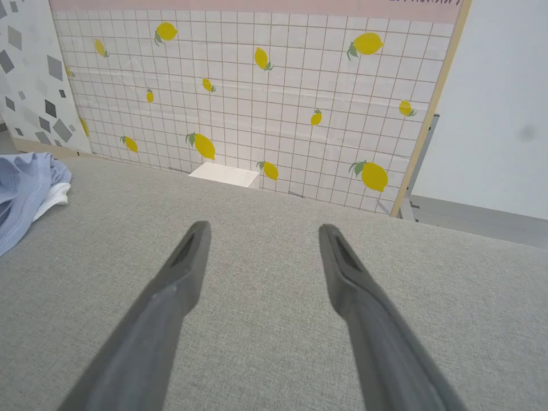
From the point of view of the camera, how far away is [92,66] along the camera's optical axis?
38.30 inches

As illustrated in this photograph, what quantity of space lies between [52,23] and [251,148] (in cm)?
85.5

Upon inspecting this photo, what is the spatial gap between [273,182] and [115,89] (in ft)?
2.255

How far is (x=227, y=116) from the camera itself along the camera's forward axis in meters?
0.935

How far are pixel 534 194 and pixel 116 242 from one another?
125.7cm

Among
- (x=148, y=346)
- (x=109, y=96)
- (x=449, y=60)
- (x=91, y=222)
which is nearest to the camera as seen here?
(x=148, y=346)

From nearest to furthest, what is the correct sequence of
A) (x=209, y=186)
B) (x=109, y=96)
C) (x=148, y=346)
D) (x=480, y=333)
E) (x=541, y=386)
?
(x=148, y=346) < (x=541, y=386) < (x=480, y=333) < (x=209, y=186) < (x=109, y=96)

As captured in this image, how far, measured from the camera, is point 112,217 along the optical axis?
14.01 inches

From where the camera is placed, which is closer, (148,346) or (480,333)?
(148,346)

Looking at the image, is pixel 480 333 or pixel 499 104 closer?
pixel 480 333

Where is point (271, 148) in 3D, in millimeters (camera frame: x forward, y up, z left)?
(950, 193, 9)

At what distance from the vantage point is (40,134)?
1.231m

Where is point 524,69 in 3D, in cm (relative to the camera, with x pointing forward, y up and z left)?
(81.6, 38.8, -71.6)

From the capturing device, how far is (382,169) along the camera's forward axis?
0.884 m

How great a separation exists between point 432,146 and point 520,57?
1.068 feet

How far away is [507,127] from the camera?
904mm

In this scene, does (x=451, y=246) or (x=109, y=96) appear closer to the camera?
(x=451, y=246)

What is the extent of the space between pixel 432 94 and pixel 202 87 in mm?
669

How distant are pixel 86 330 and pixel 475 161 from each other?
1.155 m

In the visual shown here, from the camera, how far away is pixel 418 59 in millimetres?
719

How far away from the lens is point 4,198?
28.7 centimetres

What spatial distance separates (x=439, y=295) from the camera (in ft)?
0.953

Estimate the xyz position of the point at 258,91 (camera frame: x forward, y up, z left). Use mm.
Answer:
(865, 353, 48)
